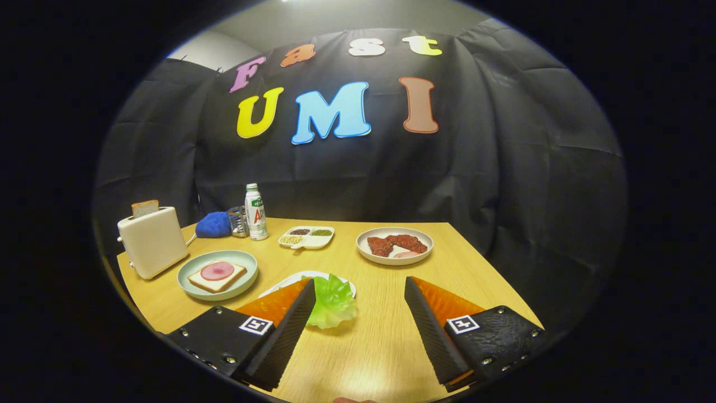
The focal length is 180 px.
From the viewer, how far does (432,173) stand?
625 mm

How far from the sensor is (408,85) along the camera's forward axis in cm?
52.1

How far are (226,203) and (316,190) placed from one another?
617 millimetres

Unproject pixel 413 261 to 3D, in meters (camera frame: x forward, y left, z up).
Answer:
(0.356, -0.104, -0.126)

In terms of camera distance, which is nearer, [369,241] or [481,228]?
[369,241]

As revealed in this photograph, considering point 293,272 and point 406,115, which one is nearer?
point 293,272

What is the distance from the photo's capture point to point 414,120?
1.848ft

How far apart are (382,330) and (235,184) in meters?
1.002

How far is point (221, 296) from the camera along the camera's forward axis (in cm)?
19.2

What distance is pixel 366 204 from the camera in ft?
2.324

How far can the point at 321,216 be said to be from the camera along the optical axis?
74.9 cm

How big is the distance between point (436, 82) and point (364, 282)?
0.782m

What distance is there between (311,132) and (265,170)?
0.303m

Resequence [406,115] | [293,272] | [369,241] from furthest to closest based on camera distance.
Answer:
[406,115]
[369,241]
[293,272]

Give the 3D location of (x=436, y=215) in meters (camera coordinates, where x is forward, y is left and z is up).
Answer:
(0.656, -0.277, -0.028)

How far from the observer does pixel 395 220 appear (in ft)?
2.291

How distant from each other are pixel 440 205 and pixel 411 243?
0.962 ft

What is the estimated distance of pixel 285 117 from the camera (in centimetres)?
68.2

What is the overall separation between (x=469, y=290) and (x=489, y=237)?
0.495 meters

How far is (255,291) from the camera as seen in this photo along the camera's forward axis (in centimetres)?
25.3

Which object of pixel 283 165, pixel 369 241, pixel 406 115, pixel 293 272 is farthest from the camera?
pixel 283 165

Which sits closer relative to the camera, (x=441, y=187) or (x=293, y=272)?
(x=293, y=272)

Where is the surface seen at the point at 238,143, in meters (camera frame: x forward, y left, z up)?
(0.756, 0.670, 0.405)
